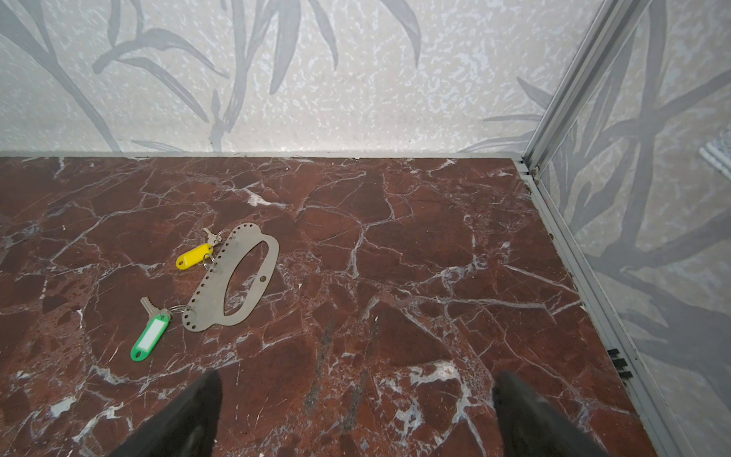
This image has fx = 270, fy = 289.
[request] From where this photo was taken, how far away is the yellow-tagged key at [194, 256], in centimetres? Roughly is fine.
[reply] 35 centimetres
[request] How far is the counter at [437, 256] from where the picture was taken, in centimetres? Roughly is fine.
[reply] 37 centimetres
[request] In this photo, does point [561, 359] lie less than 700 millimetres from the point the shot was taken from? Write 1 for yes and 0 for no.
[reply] 1
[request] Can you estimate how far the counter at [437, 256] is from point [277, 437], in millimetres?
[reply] 260 millimetres
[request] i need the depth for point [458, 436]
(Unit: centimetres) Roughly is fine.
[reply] 25 centimetres
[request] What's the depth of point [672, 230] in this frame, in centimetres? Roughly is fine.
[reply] 31 centimetres
